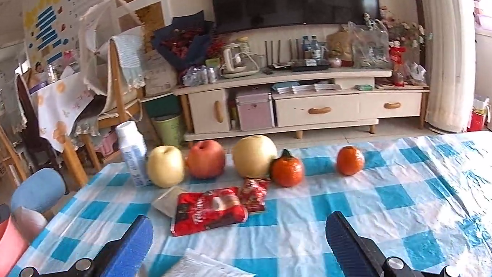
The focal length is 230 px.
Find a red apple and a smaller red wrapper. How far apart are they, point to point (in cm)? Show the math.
Red apple: at (207, 158), depth ≈ 41.4 cm
Smaller red wrapper: at (254, 195), depth ≈ 34.2 cm
Offset across the image ≈ 9.8 cm
Depth offset = 41.4 - 34.2 = 7.2 cm
Total distance = √(offset across the image² + depth offset²) = √(9.8² + 7.2²) = 12.2 cm
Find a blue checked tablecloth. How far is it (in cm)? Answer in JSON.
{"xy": [410, 208], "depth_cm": 26.7}
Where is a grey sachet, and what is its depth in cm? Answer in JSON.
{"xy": [167, 201], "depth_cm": 37.7}
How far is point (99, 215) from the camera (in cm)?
37.6
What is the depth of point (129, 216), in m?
0.37
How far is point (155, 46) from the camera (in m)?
1.33
